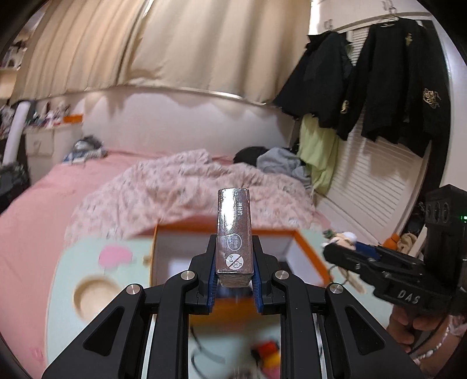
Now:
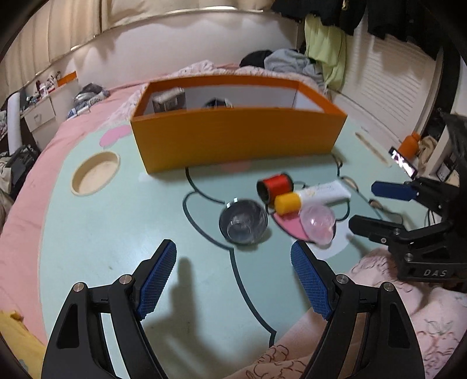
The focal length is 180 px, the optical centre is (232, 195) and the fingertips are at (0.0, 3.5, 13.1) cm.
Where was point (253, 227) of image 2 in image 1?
out of view
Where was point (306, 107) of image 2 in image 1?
[299, 262]
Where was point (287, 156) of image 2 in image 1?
[276, 313]
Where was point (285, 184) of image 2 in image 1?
[273, 350]
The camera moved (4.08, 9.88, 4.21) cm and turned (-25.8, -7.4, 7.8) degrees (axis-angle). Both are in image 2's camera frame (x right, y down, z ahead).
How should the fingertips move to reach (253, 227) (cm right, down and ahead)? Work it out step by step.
Match in image 1: out of view, so can't triangulate
Depth ≈ 13.2 cm
Right of the camera = (x - centre x) · depth / focal length = (253 - 232) · 13.2 / 180 = 1.5 cm
Down from the camera = (y - centre y) · depth / focal length = (227 - 195) · 13.2 / 180 = 2.3 cm
Offset = (right, down, depth) - fingertips = (1.5, 2.3, 13.2) - (0.0, 3.5, 13.1) = (1.5, -1.2, 0.1) cm
Would closing now pinch that exact spot? maybe
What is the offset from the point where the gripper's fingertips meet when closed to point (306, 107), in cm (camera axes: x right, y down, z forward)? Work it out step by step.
Match in image 1: (299, 262)
Lens distortion: too large to triangulate
Depth ≈ 24.6 cm
Right of the camera ≈ 11.8 cm
Down from the camera ≈ -14.1 cm
Offset = (right, down, depth) - fingertips = (11.8, -14.1, 24.6) - (0.0, 3.5, 13.1) = (11.8, -17.6, 11.5) cm
Would closing now pinch that exact spot? no
